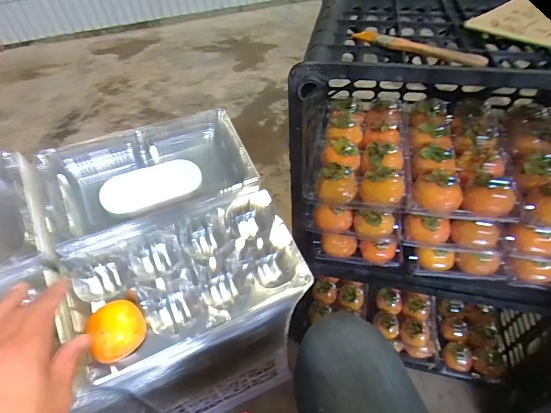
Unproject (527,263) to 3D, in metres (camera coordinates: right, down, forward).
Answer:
(0.369, 0.083, 0.489)

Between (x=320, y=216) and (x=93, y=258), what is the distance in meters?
0.305

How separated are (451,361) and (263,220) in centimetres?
59.6

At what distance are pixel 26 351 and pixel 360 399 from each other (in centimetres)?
31.2

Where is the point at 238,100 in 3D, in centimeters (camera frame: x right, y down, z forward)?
(-19.8, -56.7, 177.6)

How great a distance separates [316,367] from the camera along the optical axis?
39.4 cm

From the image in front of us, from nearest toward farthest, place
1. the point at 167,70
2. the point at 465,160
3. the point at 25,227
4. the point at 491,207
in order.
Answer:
1. the point at 25,227
2. the point at 491,207
3. the point at 465,160
4. the point at 167,70

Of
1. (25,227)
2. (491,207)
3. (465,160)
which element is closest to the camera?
(25,227)

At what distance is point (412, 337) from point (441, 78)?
576 mm

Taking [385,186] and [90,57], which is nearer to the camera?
[385,186]

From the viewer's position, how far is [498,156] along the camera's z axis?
0.468m

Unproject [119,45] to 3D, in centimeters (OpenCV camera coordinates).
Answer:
(-101.7, -105.3, 217.6)

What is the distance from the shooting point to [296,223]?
49.5 cm

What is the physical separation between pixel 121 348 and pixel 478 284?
19.61 inches

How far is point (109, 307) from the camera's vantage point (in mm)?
333

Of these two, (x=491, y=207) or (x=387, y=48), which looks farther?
(x=491, y=207)

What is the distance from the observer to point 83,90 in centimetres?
172.3

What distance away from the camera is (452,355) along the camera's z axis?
73.6 cm

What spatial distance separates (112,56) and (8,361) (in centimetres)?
227.5

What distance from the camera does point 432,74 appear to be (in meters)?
0.303

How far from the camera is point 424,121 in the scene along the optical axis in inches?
21.66

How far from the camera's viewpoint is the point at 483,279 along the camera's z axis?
0.502 meters

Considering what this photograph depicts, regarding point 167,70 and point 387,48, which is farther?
point 167,70
